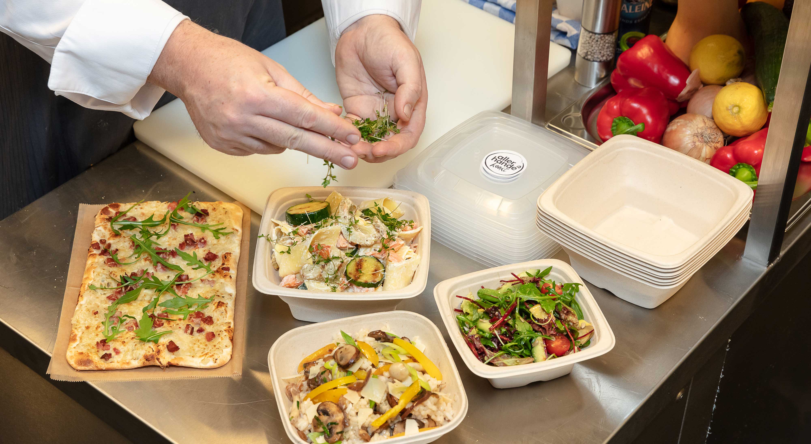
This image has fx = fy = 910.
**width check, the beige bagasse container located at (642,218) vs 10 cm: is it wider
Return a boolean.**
true

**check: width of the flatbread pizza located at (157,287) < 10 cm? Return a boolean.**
false

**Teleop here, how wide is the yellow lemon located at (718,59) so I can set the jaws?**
5.9 cm

